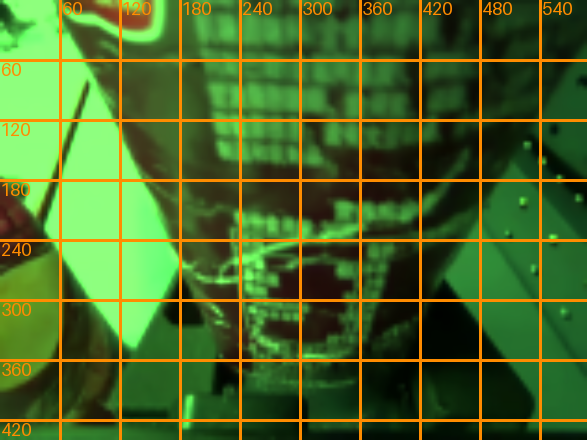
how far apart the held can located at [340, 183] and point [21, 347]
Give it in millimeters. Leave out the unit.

135

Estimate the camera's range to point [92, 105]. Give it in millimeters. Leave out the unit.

386

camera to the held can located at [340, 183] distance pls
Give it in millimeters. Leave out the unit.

44

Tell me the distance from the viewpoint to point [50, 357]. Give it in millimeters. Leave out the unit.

137

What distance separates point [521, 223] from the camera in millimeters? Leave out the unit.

228

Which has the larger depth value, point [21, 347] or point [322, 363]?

point [21, 347]

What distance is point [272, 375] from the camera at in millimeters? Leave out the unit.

75

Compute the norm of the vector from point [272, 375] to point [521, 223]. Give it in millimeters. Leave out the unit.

202

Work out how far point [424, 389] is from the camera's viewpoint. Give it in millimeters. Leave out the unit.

76

